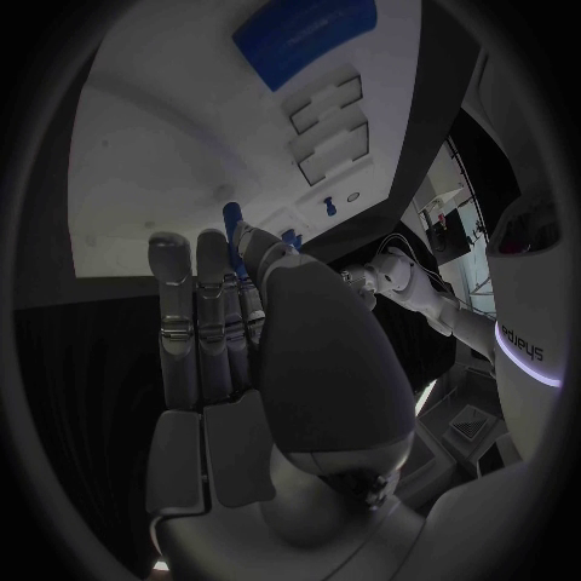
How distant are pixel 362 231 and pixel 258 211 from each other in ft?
1.245

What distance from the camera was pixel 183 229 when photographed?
14.0cm

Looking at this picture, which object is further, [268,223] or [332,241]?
[332,241]

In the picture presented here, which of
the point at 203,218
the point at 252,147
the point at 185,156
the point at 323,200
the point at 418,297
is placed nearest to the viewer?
the point at 185,156

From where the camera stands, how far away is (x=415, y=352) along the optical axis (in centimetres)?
106.7

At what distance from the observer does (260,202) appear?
0.178 metres

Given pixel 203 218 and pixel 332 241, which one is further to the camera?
pixel 332 241

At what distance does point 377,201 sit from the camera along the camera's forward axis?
0.283m

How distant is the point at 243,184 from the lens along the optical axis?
5.04 inches

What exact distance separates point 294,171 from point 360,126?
75 millimetres

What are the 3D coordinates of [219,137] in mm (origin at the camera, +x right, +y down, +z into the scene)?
(-47, -87, 91)

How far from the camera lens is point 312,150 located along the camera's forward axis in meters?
0.112

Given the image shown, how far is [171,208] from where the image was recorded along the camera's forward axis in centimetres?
11.0

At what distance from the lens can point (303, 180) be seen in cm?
17.0

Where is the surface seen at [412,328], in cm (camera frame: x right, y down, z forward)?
(103.9, 25.6, 109.4)

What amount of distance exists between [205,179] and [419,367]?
5.342ft

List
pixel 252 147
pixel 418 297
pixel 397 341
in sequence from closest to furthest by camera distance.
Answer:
pixel 252 147
pixel 418 297
pixel 397 341

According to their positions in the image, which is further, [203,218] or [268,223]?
[268,223]

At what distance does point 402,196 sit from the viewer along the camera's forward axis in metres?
0.296

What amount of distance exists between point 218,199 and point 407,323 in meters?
1.466

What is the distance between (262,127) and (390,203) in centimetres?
35.0

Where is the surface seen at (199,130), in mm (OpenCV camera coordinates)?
(-57, -84, 77)
